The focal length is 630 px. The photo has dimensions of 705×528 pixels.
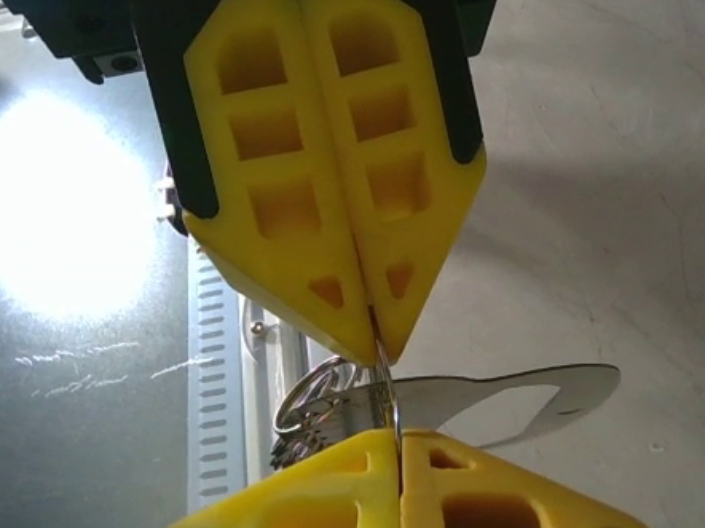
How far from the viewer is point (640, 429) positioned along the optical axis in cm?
38.9

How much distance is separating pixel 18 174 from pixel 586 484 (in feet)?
1.74

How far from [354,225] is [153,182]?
0.48m

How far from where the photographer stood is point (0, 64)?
64.3cm

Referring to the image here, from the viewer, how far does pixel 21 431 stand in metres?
0.47

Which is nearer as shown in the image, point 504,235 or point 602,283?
point 602,283

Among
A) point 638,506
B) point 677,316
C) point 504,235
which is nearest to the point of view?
point 638,506

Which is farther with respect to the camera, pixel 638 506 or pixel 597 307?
pixel 597 307

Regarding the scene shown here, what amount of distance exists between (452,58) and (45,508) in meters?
0.45

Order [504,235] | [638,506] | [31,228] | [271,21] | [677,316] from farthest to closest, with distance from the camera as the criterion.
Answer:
[31,228] → [504,235] → [677,316] → [638,506] → [271,21]

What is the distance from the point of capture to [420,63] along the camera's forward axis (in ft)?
0.33

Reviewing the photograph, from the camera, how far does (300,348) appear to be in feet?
1.50

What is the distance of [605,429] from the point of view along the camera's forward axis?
0.39 m

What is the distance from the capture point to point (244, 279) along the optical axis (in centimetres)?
10.3

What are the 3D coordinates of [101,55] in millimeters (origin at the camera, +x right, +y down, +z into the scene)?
(-55, -46, 138)

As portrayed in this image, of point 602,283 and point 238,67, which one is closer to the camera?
point 238,67

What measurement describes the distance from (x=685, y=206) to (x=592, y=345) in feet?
0.43

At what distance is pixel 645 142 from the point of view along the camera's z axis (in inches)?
18.57

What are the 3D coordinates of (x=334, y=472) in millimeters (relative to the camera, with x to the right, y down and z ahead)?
(-2, 26, 80)

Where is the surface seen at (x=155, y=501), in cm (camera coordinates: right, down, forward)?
(-13.0, 15.7, 43.0)

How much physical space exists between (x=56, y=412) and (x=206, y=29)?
442 mm

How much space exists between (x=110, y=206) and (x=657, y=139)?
0.45 metres

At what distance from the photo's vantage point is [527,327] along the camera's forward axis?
43.0 cm
